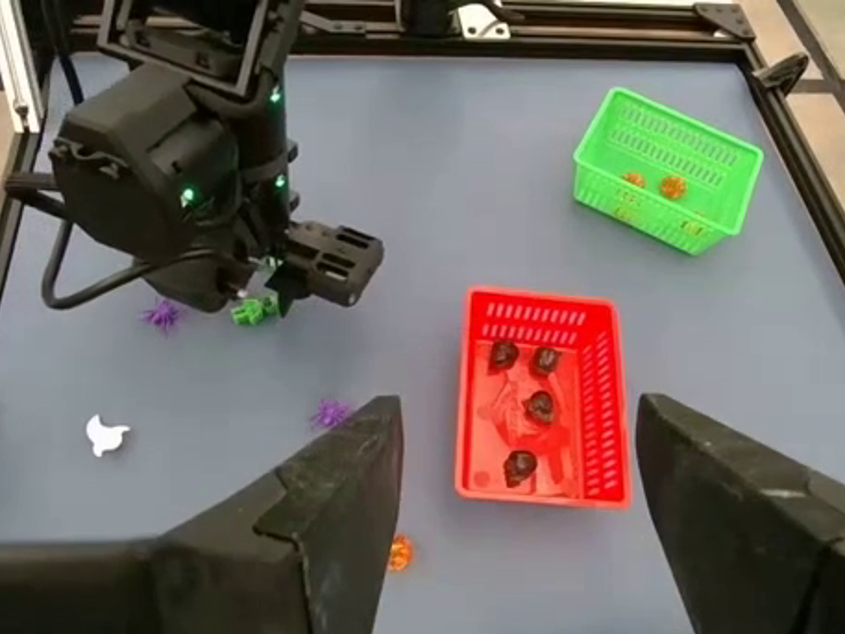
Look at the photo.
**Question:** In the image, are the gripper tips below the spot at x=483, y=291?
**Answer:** Yes.

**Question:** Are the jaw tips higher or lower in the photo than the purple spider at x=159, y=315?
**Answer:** Lower.

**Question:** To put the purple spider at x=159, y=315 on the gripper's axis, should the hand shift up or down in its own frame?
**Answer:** Down.

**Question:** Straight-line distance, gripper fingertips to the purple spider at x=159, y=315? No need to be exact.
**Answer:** 0.43 metres.

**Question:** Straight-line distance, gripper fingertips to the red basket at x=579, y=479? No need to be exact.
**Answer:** 0.35 metres.

